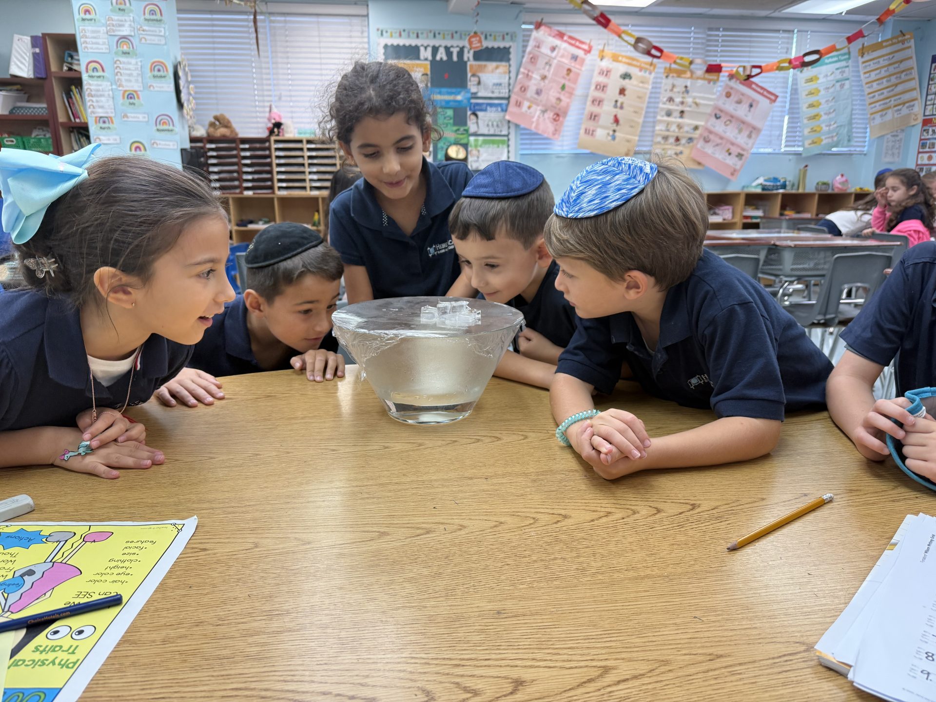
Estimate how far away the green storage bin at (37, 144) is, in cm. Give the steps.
Opposite edges: (23, 145), (52, 144)
Physical size across the view ≈ 22.6 cm
Size in pixels = √((52 − 23)² + (145 − 144)²) = 29 px
Focal length ≈ 620 px
Distance = focal length × physical size / size in pixels = 620 × 22.6 / 29 = 483.2 cm
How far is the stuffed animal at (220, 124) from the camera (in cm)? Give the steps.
Opposite edges: (206, 132), (237, 132)
Physical size across the view ≈ 26.1 cm
Size in pixels = 237 − 206 = 31 px
Distance = focal length × physical size / size in pixels = 620 × 26.1 / 31 = 522.0 cm
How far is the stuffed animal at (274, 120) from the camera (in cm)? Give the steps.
Opposite edges: (272, 103), (273, 136)
Physical size across the view ≈ 27.7 cm
Size in pixels = √((273 − 272)² + (136 − 103)²) = 33 px
Distance = focal length × physical size / size in pixels = 620 × 27.7 / 33 = 520.4 cm
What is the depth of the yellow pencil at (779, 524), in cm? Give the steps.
Opposite edges: (726, 549), (833, 495)
Physical size across the view ≈ 13.9 cm
Size in pixels = √((833 − 726)² + (549 − 495)²) = 120 px
Distance = focal length × physical size / size in pixels = 620 × 13.9 / 120 = 71.8 cm
